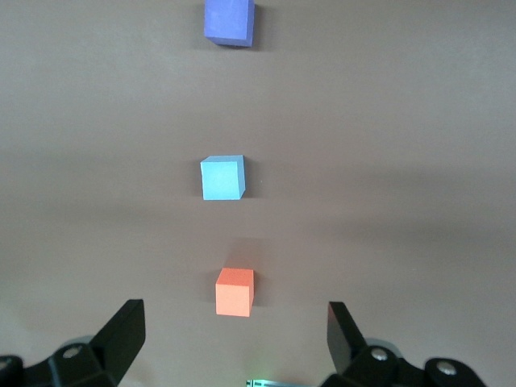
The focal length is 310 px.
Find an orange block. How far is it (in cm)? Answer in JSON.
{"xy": [235, 282], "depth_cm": 56.0}
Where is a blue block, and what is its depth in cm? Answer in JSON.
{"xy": [228, 18], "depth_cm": 41.9}
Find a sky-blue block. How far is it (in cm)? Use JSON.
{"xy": [222, 173], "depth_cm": 48.8}
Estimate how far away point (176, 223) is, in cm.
58.7
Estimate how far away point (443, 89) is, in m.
0.47
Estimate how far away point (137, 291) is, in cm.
64.0
